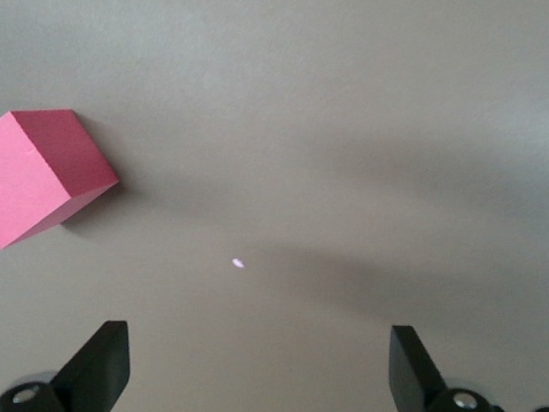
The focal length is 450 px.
Operator: Check the wrist cam and decide if the hand goes up or down to aim at the deep pink block.
Robot: up
Operator: Relative to the TCP, is the deep pink block off to the right? Write 1 for yes and 0 for no.
Robot: 0
Operator: what's the forward distance to the deep pink block from the fingertips along the approach axis
Use m. Number only.
Robot: 0.094
